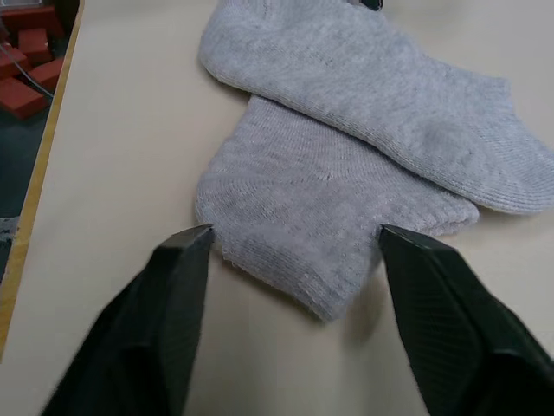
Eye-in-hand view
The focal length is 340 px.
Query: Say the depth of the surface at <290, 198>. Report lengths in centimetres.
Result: Roughly 11.1 centimetres
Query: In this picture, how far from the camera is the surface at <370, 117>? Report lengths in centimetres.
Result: Roughly 13.3 centimetres
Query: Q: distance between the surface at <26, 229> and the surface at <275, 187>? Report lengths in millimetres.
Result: Roughly 85 millimetres
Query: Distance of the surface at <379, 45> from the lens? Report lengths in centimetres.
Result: Roughly 16.3 centimetres
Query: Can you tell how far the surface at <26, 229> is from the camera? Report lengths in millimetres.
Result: Roughly 113 millimetres
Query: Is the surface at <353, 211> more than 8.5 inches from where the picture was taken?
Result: No
